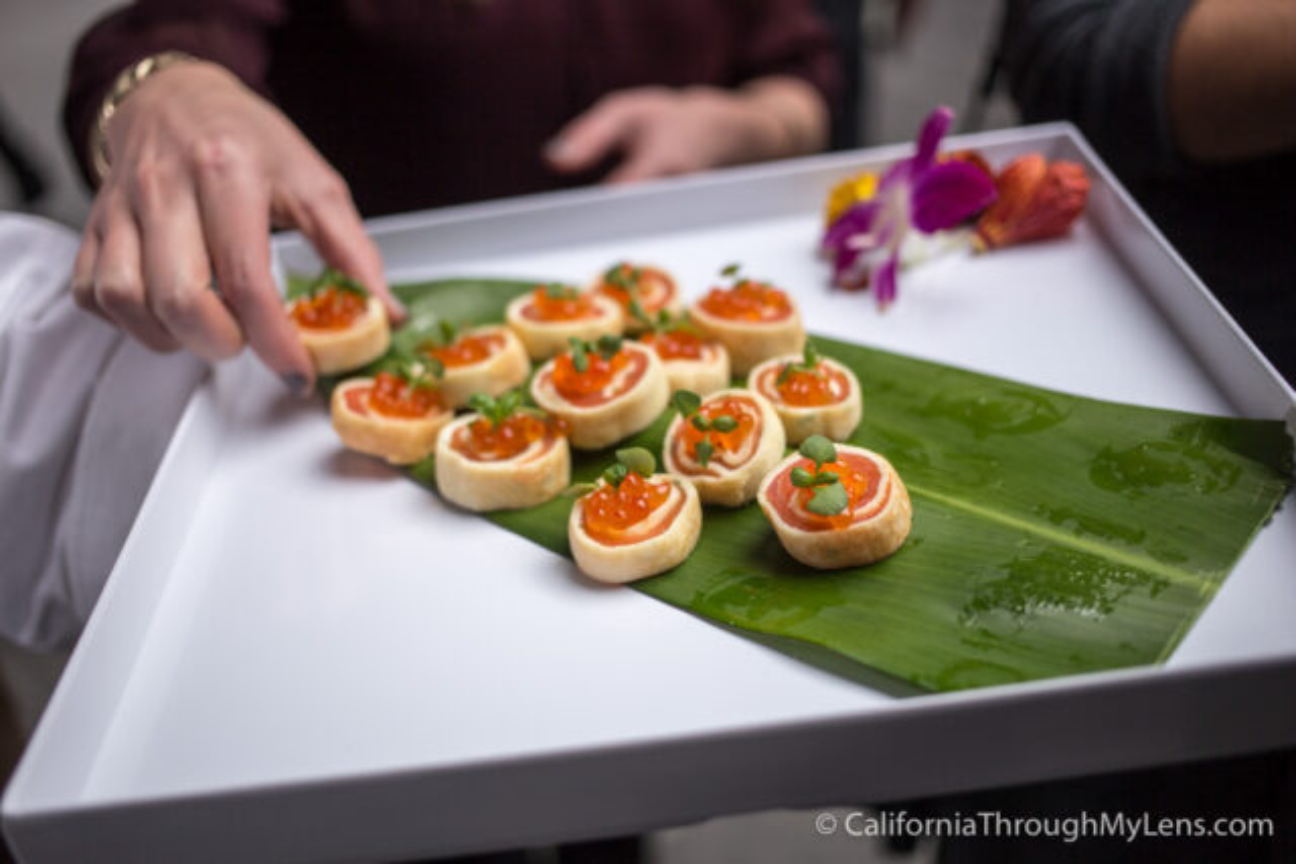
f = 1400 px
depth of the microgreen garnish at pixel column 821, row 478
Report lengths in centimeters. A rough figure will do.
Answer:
40cm
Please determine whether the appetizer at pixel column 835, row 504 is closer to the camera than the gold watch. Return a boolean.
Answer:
True
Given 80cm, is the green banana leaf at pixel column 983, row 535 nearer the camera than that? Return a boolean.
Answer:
True
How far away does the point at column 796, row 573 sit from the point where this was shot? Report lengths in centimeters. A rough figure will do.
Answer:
41cm
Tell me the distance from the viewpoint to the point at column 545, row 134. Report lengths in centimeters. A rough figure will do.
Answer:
71cm
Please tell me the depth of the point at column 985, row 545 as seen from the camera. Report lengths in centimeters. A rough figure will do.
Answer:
40cm
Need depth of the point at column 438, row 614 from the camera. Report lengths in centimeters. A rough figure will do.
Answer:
41cm
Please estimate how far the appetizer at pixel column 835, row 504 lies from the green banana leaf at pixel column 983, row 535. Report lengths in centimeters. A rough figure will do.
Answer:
5cm
